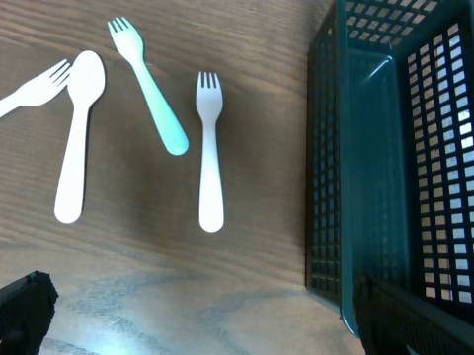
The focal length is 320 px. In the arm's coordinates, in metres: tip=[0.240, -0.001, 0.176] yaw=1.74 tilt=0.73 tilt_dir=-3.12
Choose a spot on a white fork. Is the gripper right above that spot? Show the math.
White fork: pixel (209, 99)
Spot straight below the gripper: (169, 273)
Offset right in the image ≈ 0.034 m
Offset up in the image ≈ 0.165 m
Image right, in the arm's axes = (cos(yaw), sin(yaw)) = (cos(1.74), sin(1.74)) = (-0.168, 0.986)
Image up, in the arm's axes = (-sin(yaw), cos(yaw)) = (-0.986, -0.168)
Move = offset right × image right + offset up × image up = 0.034 × (-0.168, 0.986) + 0.165 × (-0.986, -0.168) = (-0.168, 0.006) m
Goal = tip + move = (0.240, -0.001) + (-0.168, 0.006) = (0.072, 0.005) m
Length of the move = √((-0.168)² + 0.006²) = 0.168 m
Lined up (within 0.02 m)? 0.168 ≥ 0.02, so no
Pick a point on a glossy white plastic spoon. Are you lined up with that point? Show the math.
Glossy white plastic spoon: pixel (86, 82)
Spot straight below the gripper: (169, 273)
Offset right in the image ≈ -0.084 m
Offset up in the image ≈ 0.174 m
Image right, in the arm's axes = (cos(yaw), sin(yaw)) = (cos(1.74), sin(1.74)) = (-0.168, 0.986)
Image up, in the arm's axes = (-sin(yaw), cos(yaw)) = (-0.986, -0.168)
Move = offset right × image right + offset up × image up = -0.084 × (-0.168, 0.986) + 0.174 × (-0.986, -0.168) = (-0.157, -0.112) m
Goal = tip + move = (0.240, -0.001) + (-0.157, -0.112) = (0.083, -0.113) m
Length of the move = √((-0.157)² + (-0.112)²) = 0.193 m
Lined up (within 0.02 m)? 0.193 ≥ 0.02, so no
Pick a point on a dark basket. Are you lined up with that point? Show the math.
Dark basket: pixel (407, 217)
Spot straight below the gripper: (169, 273)
Offset right in the image ≈ 0.229 m
Offset up in the image ≈ 0.052 m
Image right, in the arm's axes = (cos(yaw), sin(yaw)) = (cos(1.74), sin(1.74)) = (-0.168, 0.986)
Image up, in the arm's axes = (-sin(yaw), cos(yaw)) = (-0.986, -0.168)
Move = offset right × image right + offset up × image up = 0.229 × (-0.168, 0.986) + 0.052 × (-0.986, -0.168) = (-0.090, 0.217) m
Goal = tip + move = (0.240, -0.001) + (-0.090, 0.217) = (0.150, 0.216) m
Length of the move = √((-0.090)² + 0.217²) = 0.235 m
Lined up (within 0.02 m)? 0.235 ≥ 0.02, so no
